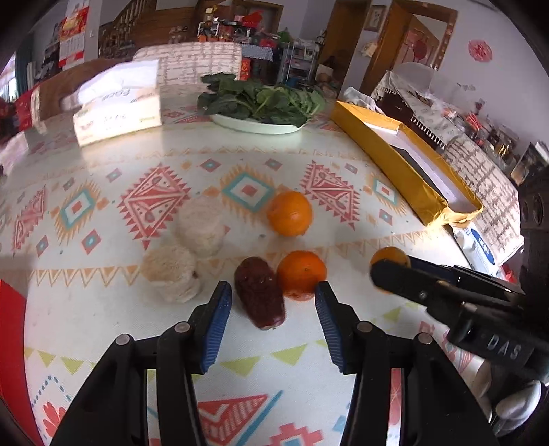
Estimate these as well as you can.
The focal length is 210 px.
What's the length of the vector from the point at (344, 69) to the point at (292, 327)? Use inches. Number only.
136.0

Camera-to-point at (292, 327) range? Use inches. Number only.
5.0

How far is the point at (369, 151) from where the picture was taken? Use inches. Number only.
12.2

How far is the point at (323, 73) beyond the point at (344, 69) as seen from the camera? Use inches. Number only.
15.1

Camera-to-point at (190, 258) range? Use inches. Number only.
4.7

the point at (368, 90) vs the point at (255, 109), which is further away
point at (368, 90)

Any idea how far the point at (369, 151) is from the point at (368, 90)? Use inches. Number only.
99.8

